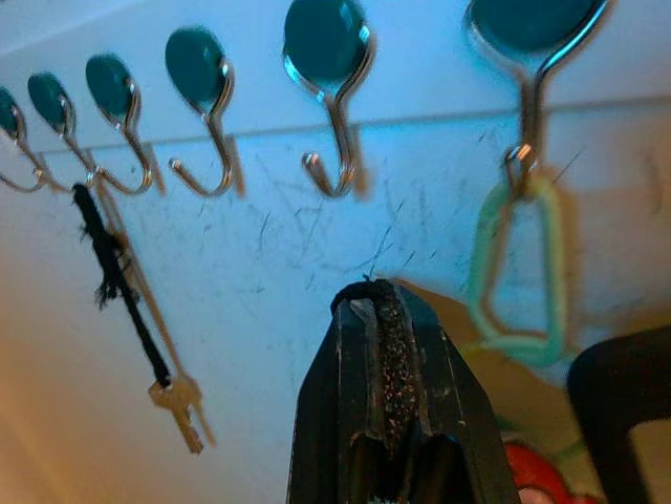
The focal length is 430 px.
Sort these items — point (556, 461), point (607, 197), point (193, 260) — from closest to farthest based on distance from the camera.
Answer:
point (607, 197) → point (556, 461) → point (193, 260)

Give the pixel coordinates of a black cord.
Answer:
(121, 284)

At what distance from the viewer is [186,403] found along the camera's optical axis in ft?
0.746

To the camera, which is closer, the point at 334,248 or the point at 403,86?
the point at 403,86

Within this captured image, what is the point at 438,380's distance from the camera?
2.92 inches

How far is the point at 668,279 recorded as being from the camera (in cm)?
8.3

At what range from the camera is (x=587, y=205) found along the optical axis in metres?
0.084

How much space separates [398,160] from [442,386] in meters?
0.053

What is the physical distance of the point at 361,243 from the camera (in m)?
0.120

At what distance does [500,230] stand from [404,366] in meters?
0.040

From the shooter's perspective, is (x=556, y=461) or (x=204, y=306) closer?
(x=556, y=461)

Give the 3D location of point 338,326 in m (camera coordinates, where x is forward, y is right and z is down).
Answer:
(0.087, 0.000, 0.017)

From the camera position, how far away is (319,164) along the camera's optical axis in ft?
0.374

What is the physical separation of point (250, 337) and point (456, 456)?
12.1cm

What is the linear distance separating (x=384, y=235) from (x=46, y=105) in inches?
5.65

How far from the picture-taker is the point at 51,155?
18.4 centimetres

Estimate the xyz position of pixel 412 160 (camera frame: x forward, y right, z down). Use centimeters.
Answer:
(10.0, 1.8, -2.0)

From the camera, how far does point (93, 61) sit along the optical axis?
0.137m
